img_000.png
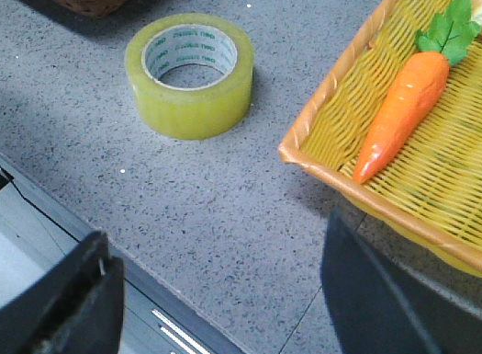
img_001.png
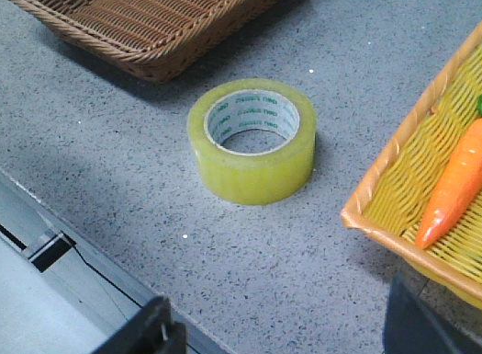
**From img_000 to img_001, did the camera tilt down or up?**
Up

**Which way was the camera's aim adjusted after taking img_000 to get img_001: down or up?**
Up

